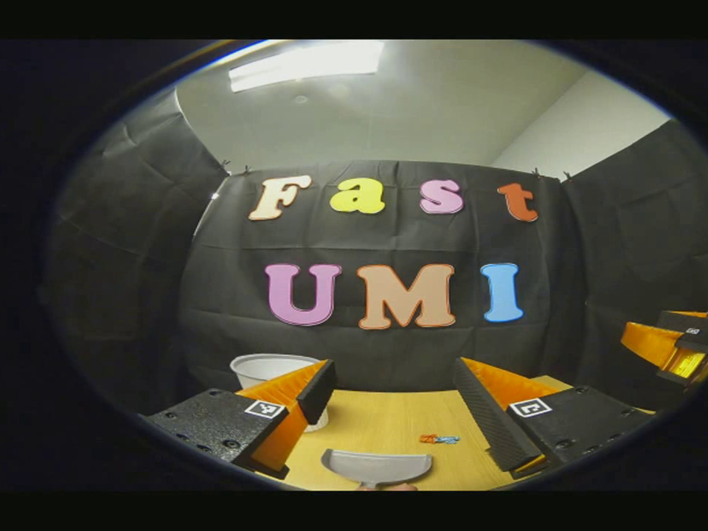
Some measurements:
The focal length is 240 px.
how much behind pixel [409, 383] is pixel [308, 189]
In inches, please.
6.2 inches
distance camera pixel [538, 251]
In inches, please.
21.5 inches
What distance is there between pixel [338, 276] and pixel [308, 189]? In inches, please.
13.1 inches
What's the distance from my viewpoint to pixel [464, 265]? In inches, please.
22.7 inches
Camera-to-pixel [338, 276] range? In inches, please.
24.5 inches
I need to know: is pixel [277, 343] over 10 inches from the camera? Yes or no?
Yes
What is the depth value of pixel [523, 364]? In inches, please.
19.5 inches
